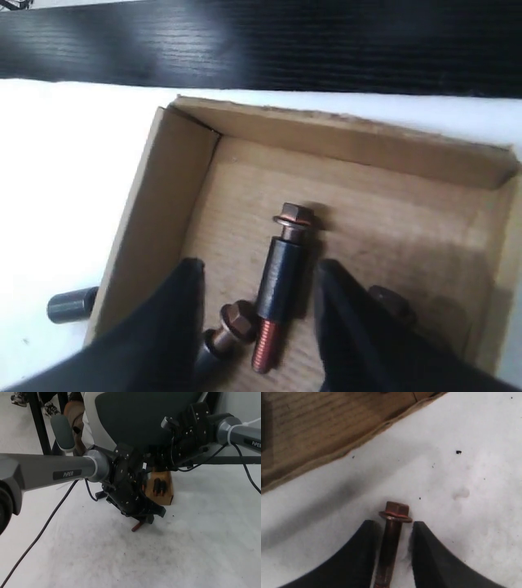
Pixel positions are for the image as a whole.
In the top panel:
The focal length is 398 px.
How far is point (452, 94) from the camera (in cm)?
17.5
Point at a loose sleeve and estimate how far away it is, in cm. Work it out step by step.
Pixel: (72, 305)
Opposite edges: (71, 292), (76, 321)
Apparent size = sqrt((76 - 71)^2 + (321 - 292)^2) = 29 px
Actual size: about 1.7 cm
Distance from the camera = focal length * actual size / apparent size = 398 * 1.7 / 29 = 23.3 cm
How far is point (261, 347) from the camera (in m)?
0.18
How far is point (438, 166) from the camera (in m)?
0.15
